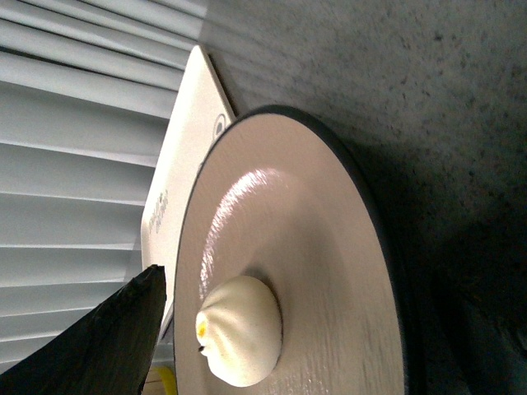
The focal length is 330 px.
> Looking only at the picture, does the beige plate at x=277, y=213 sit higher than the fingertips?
Yes.
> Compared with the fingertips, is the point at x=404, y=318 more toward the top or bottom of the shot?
The point at x=404, y=318 is closer to the bottom edge than the fingertips.
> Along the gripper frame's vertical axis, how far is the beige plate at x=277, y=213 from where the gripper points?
Move the gripper 0.04 m down.
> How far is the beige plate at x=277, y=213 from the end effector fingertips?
Distance is 0.10 m.
